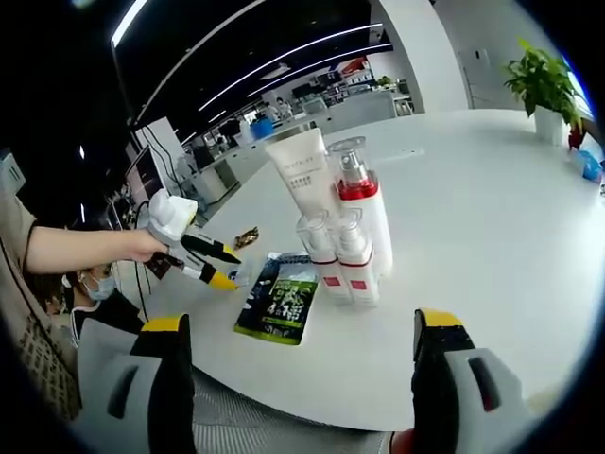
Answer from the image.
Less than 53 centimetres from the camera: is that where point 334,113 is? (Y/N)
N.
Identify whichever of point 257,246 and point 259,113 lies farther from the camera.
Point 259,113.
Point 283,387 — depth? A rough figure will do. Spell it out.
Sixteen centimetres.
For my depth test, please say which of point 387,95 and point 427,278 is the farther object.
Point 387,95.
